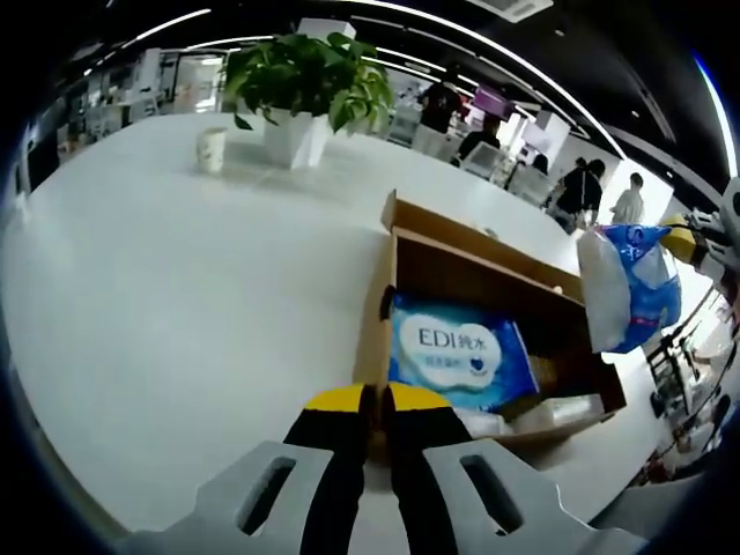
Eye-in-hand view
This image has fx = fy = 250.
> i need the depth for the white table located at (x=174, y=301)
7.1 inches.
> If you stretched a string from the potted plant located at (x=306, y=82) straight to the surface at (x=253, y=392), how long would it be?
17.5 inches.
> the depth at the open brown shoe box located at (x=461, y=237)?
14.1 inches.
> Estimate the distance from the camera to the potted plant located at (x=306, y=82).
12.0 inches.
> What distance is there between the white table located at (x=174, y=301) and the paper cup located at (x=211, y=148)?
12.6 inches.
> Looking at this photo, what's the depth of the surface at (x=528, y=420)?
6.2 inches.
> At what distance from the camera does the paper cup located at (x=211, y=148) appear?
13.0 inches.
> What's the straight distance from the surface at (x=276, y=169) over to the open brown shoe box located at (x=461, y=237)?
15.0 inches.
